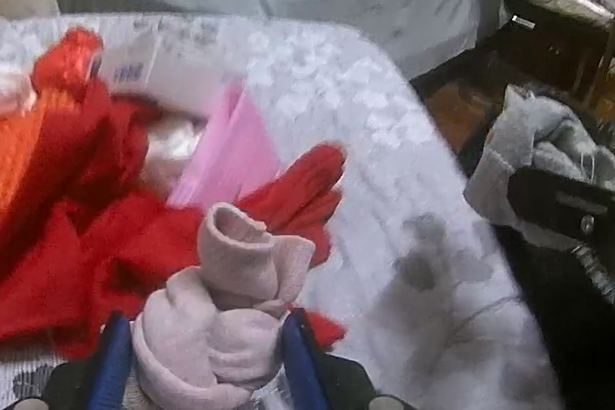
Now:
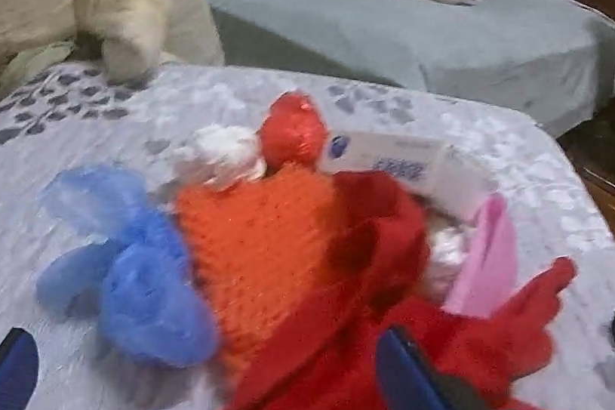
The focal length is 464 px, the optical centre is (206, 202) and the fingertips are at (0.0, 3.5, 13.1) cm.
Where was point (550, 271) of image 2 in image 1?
[306, 158]
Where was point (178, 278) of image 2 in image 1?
out of view
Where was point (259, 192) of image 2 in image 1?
[23, 122]
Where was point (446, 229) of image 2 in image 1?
[185, 128]
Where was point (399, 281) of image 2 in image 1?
[95, 174]
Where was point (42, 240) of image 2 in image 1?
out of view
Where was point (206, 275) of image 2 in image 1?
out of view
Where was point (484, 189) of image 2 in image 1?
[222, 82]
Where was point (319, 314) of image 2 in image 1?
[12, 214]
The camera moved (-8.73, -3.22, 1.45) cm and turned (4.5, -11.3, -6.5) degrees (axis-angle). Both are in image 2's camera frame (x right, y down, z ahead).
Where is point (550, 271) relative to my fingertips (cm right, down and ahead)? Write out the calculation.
In image 1: (306, 158)
Lens distortion: too large to triangulate
Depth ≈ 18.7 cm
Right of the camera ≈ 17.6 cm
Down from the camera ≈ 3.5 cm
Offset = (right, down, depth) - fingertips = (17.6, 3.5, 18.7) - (0.0, 3.5, 13.1) = (17.6, 0.0, 5.6) cm
Between the fingers? no
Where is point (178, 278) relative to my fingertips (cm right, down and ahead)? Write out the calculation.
In image 1: out of view, so can't triangulate
Depth ≈ 17.6 cm
Right of the camera = (x - centre x) × depth / focal length = (178 - 206) × 17.6 / 464 = -1.1 cm
Down from the camera = (y - centre y) × depth / focal length = (278 - 202) × 17.6 / 464 = 2.9 cm
Offset = (right, down, depth) - fingertips = (-1.1, 2.9, 17.6) - (0.0, 3.5, 13.1) = (-1.1, -0.6, 4.5) cm
Between the fingers? no
